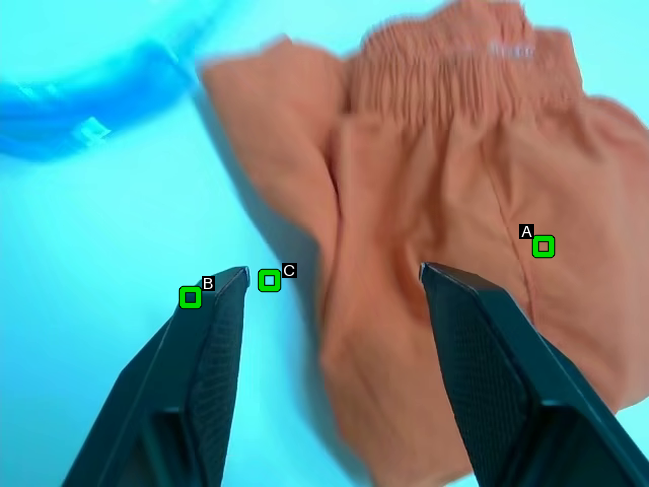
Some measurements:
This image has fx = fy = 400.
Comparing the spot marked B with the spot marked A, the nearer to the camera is the spot marked B.
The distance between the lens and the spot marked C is 16 cm.
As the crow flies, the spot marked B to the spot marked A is 14 cm.
